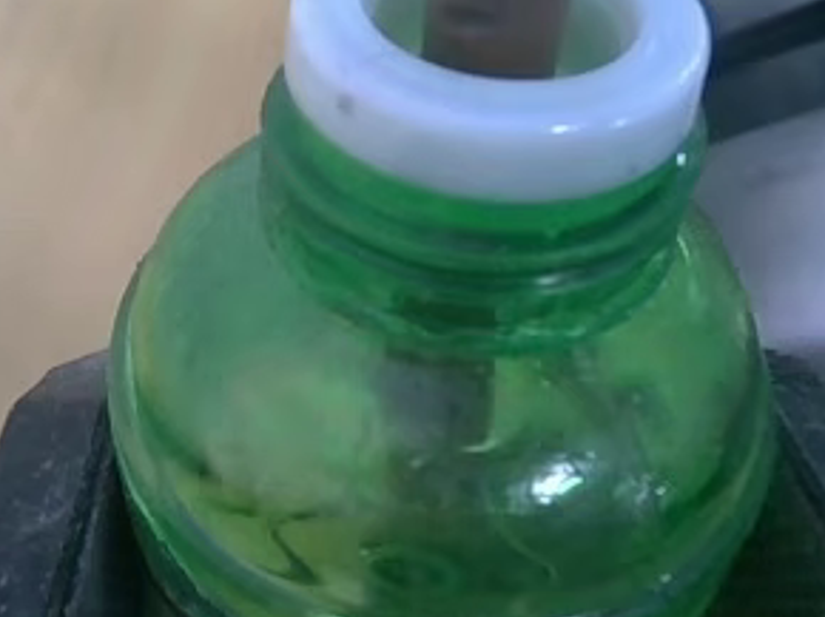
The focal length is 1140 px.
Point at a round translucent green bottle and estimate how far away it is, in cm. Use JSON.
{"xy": [442, 419], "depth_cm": 6.2}
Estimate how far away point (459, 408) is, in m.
0.062
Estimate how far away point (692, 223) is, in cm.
7.2
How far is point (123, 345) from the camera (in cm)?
7.2
